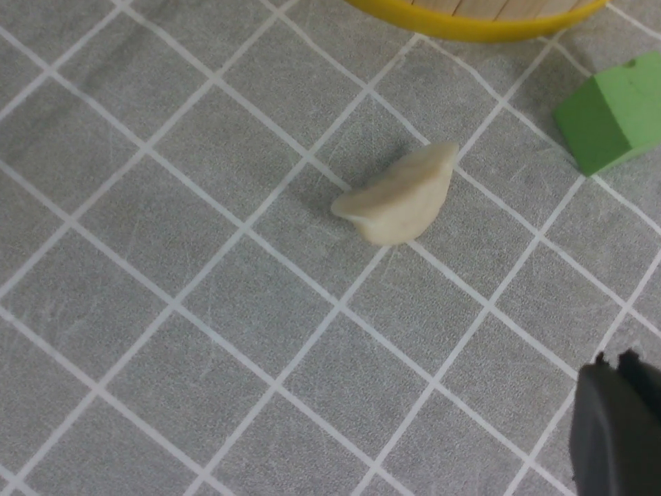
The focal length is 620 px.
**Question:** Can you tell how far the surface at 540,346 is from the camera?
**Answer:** In this image, the depth of the surface at 540,346 is roughly 0.258 m.

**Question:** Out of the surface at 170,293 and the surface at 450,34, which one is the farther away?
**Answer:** Checking the surface at 170,293 against the surface at 450,34, the farther from the camera turns out to be the surface at 450,34.

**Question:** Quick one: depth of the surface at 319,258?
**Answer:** Relative to the camera, the surface at 319,258 sits at a depth of 0.254 m.

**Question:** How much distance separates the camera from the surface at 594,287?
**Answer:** The distance between the camera and the surface at 594,287 comes out to 0.268 m.

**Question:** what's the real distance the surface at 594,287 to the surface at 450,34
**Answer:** Measured point to point, the surface at 594,287 and the surface at 450,34 are 0.129 m apart.

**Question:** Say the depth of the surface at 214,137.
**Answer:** The distance from the camera to the surface at 214,137 is 0.260 m.

